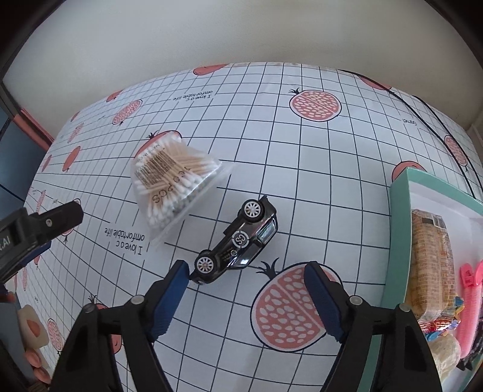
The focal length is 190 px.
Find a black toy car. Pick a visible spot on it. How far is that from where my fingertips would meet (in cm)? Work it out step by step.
Where the fingertips would meet: pixel (245, 259), depth: about 12.9 cm
Black toy car: pixel (255, 225), depth: about 11.8 cm
Ahead = object depth - fingertip depth = 11.8 - 12.9 = -1.1 cm
Right of the fingertips: about 0.7 cm
Down from the fingertips: about -2.6 cm
Straight-line distance = sqrt(ahead^2 + right^2 + down^2) = sqrt((-1.1)^2 + 0.7^2 + (-2.6)^2) = 2.9 cm
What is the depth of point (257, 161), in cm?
16.8
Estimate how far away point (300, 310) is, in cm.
11.2
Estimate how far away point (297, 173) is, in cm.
15.7
